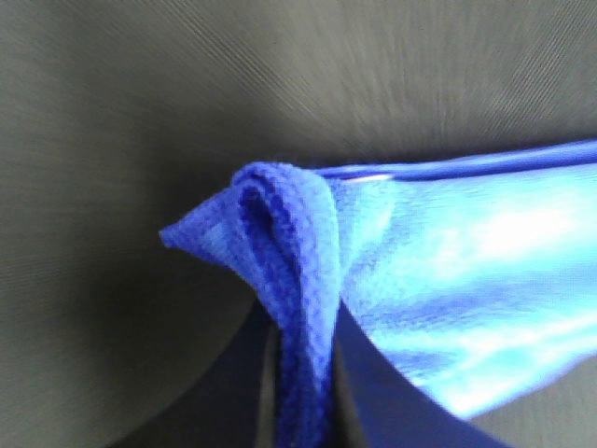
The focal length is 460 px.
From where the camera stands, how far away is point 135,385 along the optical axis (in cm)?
18.0

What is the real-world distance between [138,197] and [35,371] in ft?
0.241

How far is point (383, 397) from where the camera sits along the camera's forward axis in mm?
72

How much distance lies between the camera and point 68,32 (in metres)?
0.170

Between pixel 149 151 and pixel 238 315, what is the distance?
74mm

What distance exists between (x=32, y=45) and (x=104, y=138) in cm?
4.1

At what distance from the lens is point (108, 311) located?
0.579ft

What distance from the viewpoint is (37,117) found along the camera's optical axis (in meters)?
0.170

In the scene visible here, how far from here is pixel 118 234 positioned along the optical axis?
0.577ft

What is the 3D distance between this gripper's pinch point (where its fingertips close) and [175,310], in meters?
0.079

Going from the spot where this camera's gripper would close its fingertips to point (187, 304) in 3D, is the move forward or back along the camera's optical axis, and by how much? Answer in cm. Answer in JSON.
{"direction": "forward", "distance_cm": 6.3}

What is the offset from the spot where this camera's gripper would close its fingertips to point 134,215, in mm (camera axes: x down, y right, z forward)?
(-27, -62, 56)

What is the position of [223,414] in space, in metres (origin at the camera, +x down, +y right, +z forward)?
(0.030, -0.011, 0.066)

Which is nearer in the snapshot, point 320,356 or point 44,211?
point 320,356

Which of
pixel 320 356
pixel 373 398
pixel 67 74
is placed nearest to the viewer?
pixel 373 398

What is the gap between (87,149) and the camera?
0.175 meters

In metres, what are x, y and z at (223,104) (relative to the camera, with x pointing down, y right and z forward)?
(-0.039, -0.029, 0.182)

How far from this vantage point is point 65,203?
17.5 centimetres

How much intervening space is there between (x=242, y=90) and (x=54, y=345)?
12.0 cm

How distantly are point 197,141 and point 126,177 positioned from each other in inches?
1.21

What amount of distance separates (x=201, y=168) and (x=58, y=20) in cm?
7.3

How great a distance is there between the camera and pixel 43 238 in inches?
6.70

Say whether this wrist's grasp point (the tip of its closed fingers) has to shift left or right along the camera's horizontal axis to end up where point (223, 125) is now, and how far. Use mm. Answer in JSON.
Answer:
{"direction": "left", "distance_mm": 29}

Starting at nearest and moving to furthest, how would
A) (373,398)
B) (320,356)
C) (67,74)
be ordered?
(373,398) → (320,356) → (67,74)

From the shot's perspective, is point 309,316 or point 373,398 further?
point 309,316

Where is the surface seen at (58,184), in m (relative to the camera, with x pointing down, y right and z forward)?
(-0.007, -0.089, 0.174)

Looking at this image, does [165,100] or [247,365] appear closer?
[247,365]
